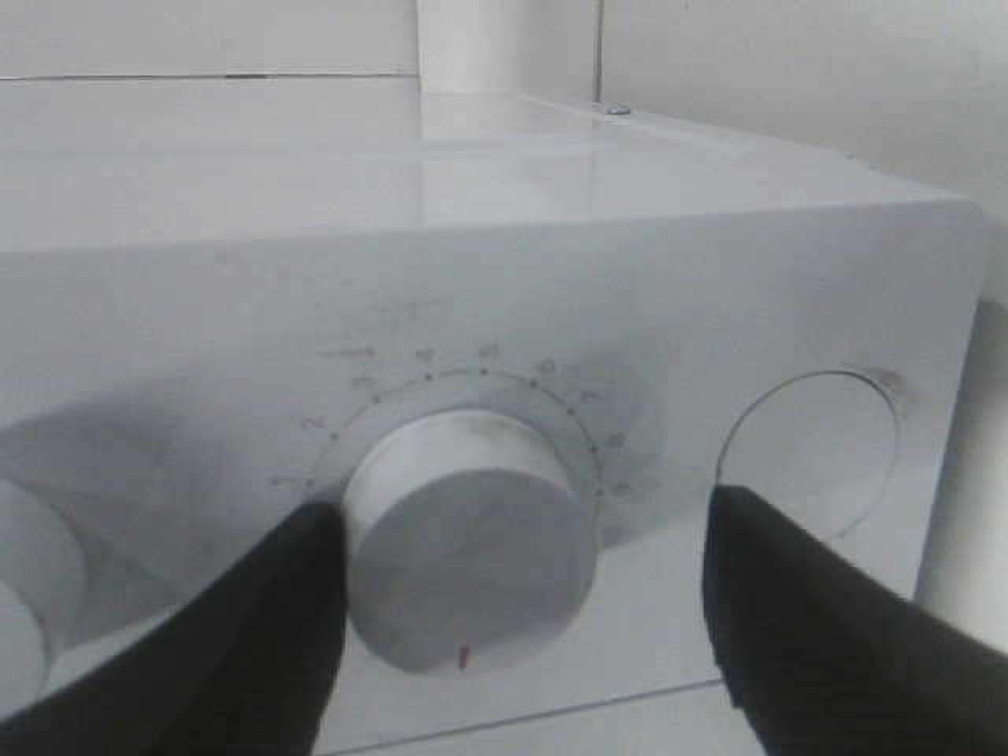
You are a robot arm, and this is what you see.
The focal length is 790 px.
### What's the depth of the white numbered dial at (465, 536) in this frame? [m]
0.109 metres

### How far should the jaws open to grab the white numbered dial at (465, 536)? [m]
0.036 metres

